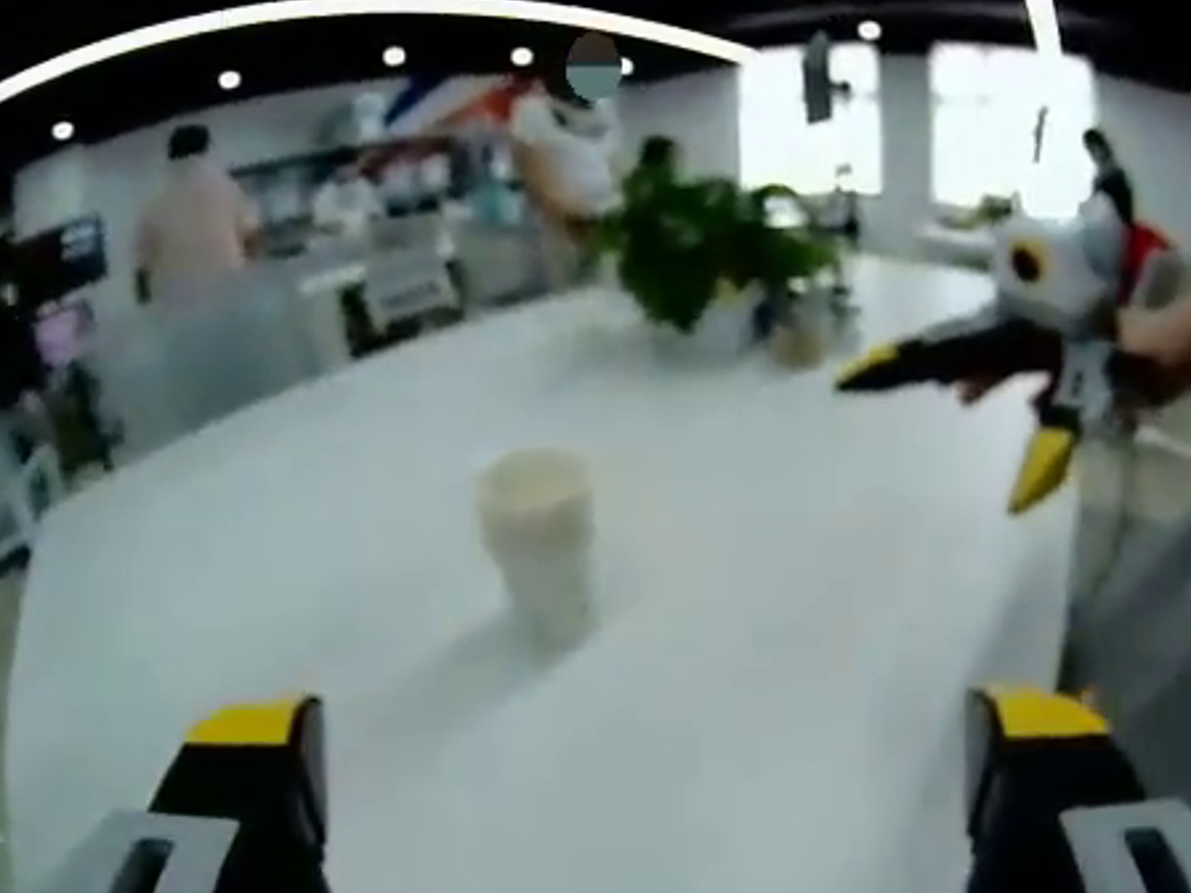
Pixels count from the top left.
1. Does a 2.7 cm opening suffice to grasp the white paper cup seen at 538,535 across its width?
no
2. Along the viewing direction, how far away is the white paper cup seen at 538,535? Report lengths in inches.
Roughly 12.4 in.
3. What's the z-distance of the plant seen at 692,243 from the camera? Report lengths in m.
The depth is 0.711 m.
